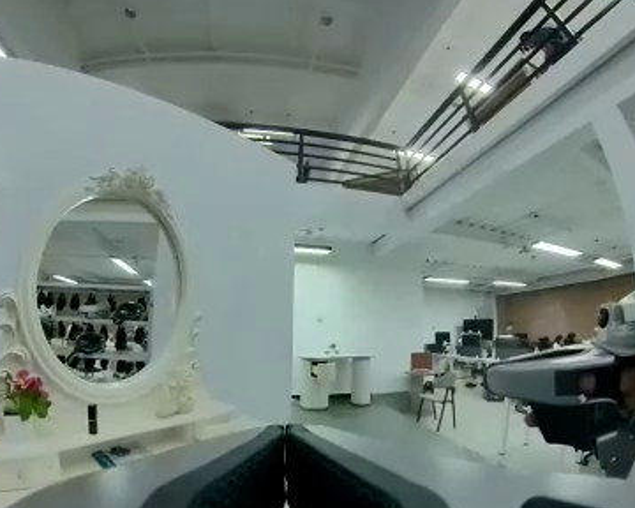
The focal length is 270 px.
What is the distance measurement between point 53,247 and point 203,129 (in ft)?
3.540

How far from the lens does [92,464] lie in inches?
14.92

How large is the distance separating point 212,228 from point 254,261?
25.3 cm

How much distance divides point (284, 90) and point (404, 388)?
19.778ft

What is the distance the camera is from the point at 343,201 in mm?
3441

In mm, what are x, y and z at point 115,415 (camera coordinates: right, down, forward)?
(-554, 431, 520)

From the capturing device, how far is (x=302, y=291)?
402.9 cm

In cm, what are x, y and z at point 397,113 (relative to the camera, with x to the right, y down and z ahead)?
(151.9, -264.3, 482.7)

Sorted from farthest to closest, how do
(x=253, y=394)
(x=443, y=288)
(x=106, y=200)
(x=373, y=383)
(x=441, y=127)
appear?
(x=443, y=288)
(x=373, y=383)
(x=441, y=127)
(x=253, y=394)
(x=106, y=200)

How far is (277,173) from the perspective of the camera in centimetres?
144.2

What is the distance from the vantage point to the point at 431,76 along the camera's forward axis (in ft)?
13.286

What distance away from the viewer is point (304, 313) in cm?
392.7

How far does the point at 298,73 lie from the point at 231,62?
1240 millimetres

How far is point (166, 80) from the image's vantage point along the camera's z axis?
14.107 feet

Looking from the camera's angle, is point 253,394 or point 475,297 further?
point 475,297

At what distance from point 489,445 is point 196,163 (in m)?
3.900

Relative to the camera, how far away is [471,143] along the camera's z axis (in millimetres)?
2567

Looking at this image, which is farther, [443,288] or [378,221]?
[443,288]

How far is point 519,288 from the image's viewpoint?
5218mm

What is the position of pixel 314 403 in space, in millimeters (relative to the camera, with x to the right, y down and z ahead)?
(0, 2048, 3308)

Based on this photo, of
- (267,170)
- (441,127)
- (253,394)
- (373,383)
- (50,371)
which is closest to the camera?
(50,371)

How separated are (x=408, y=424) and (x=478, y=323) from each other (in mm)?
3165

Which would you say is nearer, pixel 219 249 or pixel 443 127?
pixel 219 249
